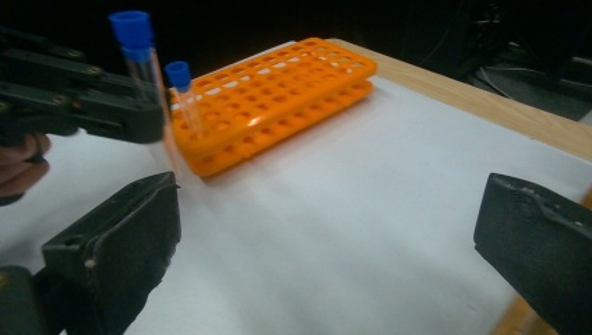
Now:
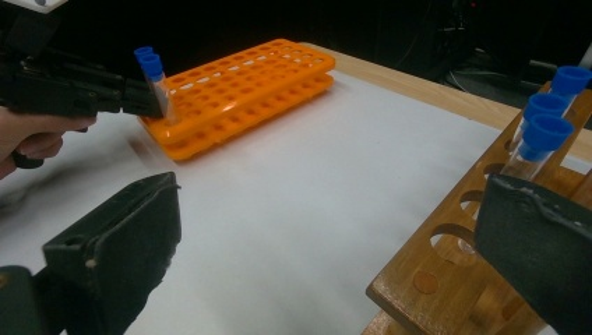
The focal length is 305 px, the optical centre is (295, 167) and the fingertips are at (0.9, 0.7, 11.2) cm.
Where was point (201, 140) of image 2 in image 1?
[229, 154]
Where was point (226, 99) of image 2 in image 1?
[258, 108]
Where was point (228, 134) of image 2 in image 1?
[258, 148]
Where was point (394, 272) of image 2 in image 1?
out of view
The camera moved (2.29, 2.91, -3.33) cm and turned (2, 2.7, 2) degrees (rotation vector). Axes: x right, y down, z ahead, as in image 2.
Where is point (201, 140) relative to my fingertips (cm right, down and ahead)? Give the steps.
Match in image 1: (229, 154)
Lens distortion: small
With the camera's turn undone = (229, 154) rotated by (-2, -2.7, -2) degrees = (214, 167)
Shift in y = 167 - 140 = 27 px
Pixels from centre = 167 - 167 = 0 px
Depth = (focal length · move down - pixels from centre · move ahead) / shift = (305 · 2.91 - 0 · (-3.33)) / 27 = (887.55 - 0) / 27 = 887.55 / 27 = 32.9 cm
Right of the camera = (x - centre x) · depth / focal length = (201 - 295) · 32.9 / 305 = -10.1 cm
Down from the camera = (y - centre y) · depth / focal length = (140 - 167) · 32.9 / 305 = -2.9 cm
Offset = (right, down, depth) - fingertips = (-10.1, -2.9, 32.9) - (0.9, 0.7, 11.2) = (-11.0, -3.6, 21.7) cm
Between the fingers? no
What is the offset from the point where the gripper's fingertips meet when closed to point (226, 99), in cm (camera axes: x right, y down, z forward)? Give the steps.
Match in image 1: (258, 108)
Lens distortion: small
With the camera's turn undone = (258, 108) rotated by (-2, -2.7, -2) degrees = (242, 120)
Shift in y = 120 - 99 = 21 px
Pixels from centre = 120 - 167 = -47 px
Depth = (focal length · move down - pixels from centre · move ahead) / shift = (305 · 2.91 - (-47) · (-3.33)) / 21 = (887.55 - 156.51) / 21 = 731.04 / 21 = 34.8 cm
Right of the camera = (x - centre x) · depth / focal length = (226 - 295) · 34.8 / 305 = -7.9 cm
Down from the camera = (y - centre y) · depth / focal length = (99 - 167) · 34.8 / 305 = -7.8 cm
Offset = (right, down, depth) - fingertips = (-7.9, -7.8, 34.8) - (0.9, 0.7, 11.2) = (-8.8, -8.5, 23.6) cm
Between the fingers? no
